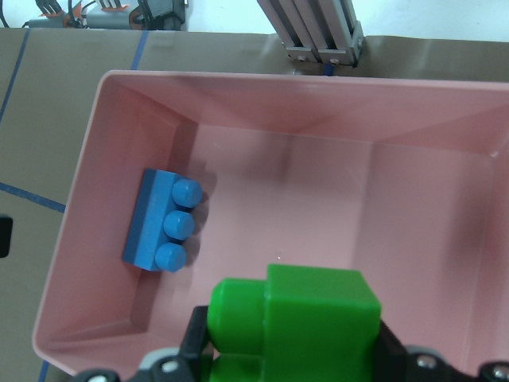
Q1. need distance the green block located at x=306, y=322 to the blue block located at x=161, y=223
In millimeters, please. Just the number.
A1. 253

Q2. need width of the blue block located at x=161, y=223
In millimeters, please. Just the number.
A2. 62

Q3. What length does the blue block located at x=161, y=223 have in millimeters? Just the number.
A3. 95

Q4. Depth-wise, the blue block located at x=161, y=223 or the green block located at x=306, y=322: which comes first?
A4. green block

